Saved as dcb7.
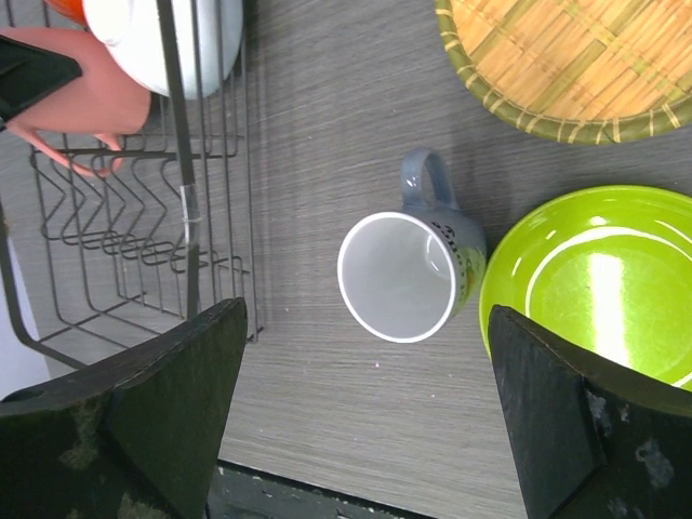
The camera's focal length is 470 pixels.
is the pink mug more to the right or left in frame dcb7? Left
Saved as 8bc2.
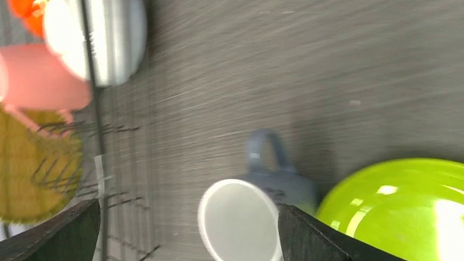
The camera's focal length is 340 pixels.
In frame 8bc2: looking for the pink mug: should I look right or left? Left
